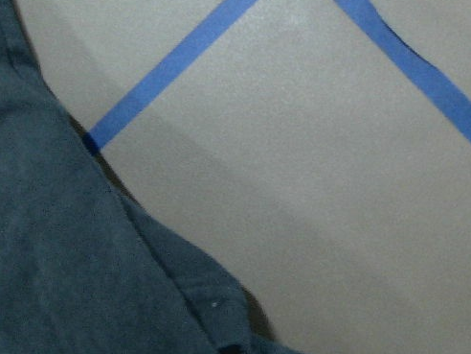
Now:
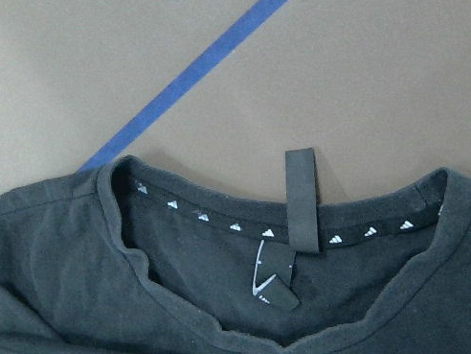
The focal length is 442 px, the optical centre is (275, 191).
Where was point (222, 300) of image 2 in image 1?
out of view
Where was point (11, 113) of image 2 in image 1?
out of view
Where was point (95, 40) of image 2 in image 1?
out of view
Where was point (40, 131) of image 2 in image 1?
out of view
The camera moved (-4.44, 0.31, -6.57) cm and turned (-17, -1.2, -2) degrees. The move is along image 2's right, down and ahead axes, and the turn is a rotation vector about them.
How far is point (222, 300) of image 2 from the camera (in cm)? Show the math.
Same point in image 1: out of view, so can't triangulate
Estimated depth ≈ 27.0 cm
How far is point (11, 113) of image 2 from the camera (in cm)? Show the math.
Same point in image 1: out of view, so can't triangulate
Estimated depth ≈ 27.6 cm
